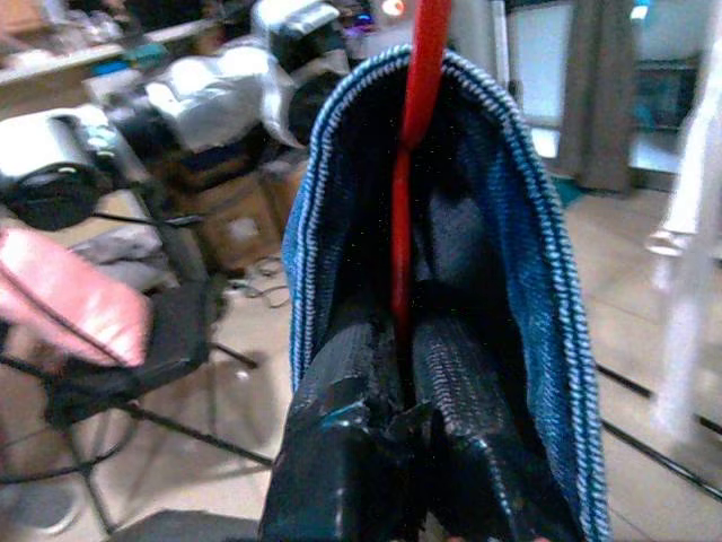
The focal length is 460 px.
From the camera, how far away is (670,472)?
0.884 meters

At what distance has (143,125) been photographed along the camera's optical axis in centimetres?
32.1

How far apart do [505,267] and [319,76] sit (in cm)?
27.1

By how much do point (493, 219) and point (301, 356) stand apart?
43 millimetres

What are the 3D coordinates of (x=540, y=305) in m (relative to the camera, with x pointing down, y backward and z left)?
(0.006, -0.073, -0.029)

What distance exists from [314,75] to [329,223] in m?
0.258

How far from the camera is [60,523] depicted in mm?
1047

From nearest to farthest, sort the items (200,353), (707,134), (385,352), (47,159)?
1. (385,352)
2. (47,159)
3. (707,134)
4. (200,353)

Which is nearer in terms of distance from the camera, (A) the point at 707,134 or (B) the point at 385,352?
(B) the point at 385,352

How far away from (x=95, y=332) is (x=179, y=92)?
785 millimetres

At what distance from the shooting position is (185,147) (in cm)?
33.9

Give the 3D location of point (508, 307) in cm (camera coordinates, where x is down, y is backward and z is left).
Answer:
(0.8, -8.3, -2.7)

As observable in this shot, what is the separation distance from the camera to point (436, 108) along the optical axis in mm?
79

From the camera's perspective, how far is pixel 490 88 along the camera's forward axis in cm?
7.2

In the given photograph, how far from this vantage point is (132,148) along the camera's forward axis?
32.2cm

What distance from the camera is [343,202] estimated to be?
84 millimetres

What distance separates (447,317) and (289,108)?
0.899 ft

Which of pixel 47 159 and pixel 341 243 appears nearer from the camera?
pixel 341 243

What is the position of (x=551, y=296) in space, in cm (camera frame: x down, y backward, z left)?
(0.5, -7.2, -3.0)

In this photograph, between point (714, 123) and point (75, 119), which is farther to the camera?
point (714, 123)

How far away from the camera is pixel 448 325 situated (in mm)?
78

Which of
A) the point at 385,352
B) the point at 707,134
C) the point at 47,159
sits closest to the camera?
the point at 385,352

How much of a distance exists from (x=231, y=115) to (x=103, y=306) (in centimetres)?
79.3
